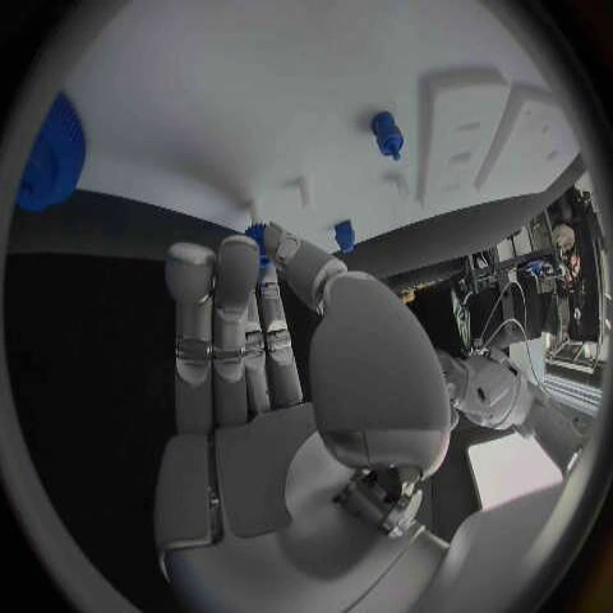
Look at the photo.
**Depth to point (x=202, y=206), please. (in centimetres)**
~10.6 centimeters

**how far point (x=340, y=213) from point (x=217, y=216)
(in centimetres)**
~11.1 centimeters

**Is it the case that point (x=217, y=216) lies farther from the camera than point (x=313, y=132)?**
yes

**How much distance separates the camera from point (x=275, y=129), in centimetres?**
~6.9 centimeters

**Not the pixel distance, the real one: how far is point (x=287, y=217) from point (x=202, y=206), in centimetres?**
~7.3 centimeters

**point (x=373, y=152) vs point (x=287, y=217), which is further away**
point (x=287, y=217)

**How far is point (x=340, y=213) from me, looking through this camera, in centimetres?**
~15.5 centimeters

**Distance of point (x=275, y=129) relative to point (x=373, y=152), in centimetres?**
~6.2 centimeters

